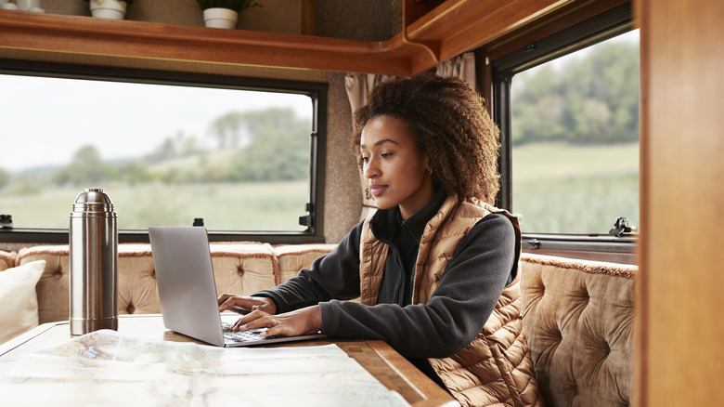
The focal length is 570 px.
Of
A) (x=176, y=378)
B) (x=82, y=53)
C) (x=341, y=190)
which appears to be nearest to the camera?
(x=176, y=378)

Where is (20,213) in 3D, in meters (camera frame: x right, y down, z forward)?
(-1.58, 0.05, 2.67)

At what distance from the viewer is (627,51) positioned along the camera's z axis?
190cm

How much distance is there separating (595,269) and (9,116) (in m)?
2.59

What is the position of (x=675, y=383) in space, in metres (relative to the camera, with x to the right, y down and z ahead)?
(0.16, 0.09, 0.30)

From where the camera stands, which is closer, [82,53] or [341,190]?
[82,53]

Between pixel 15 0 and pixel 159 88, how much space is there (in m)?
0.68

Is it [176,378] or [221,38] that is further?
[221,38]

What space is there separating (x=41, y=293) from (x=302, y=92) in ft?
4.98

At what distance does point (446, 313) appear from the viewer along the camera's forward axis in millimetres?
1157

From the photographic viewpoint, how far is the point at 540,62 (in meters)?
2.29

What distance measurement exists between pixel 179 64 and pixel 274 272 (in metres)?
1.15

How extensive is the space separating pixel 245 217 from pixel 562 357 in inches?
74.6

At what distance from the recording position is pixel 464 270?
4.10 ft

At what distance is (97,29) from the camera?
96.1 inches

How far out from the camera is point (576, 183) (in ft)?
7.06

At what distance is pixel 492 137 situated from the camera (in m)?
1.69

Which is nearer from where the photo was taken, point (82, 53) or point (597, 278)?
point (597, 278)

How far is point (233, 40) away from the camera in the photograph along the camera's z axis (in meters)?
2.55

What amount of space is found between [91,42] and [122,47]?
5.1 inches

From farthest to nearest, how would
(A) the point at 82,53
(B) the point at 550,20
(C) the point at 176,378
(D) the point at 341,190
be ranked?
1. (D) the point at 341,190
2. (A) the point at 82,53
3. (B) the point at 550,20
4. (C) the point at 176,378

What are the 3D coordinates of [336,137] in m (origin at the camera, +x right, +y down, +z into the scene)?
(-0.13, -0.34, 2.99)

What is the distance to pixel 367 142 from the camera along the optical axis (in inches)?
64.6
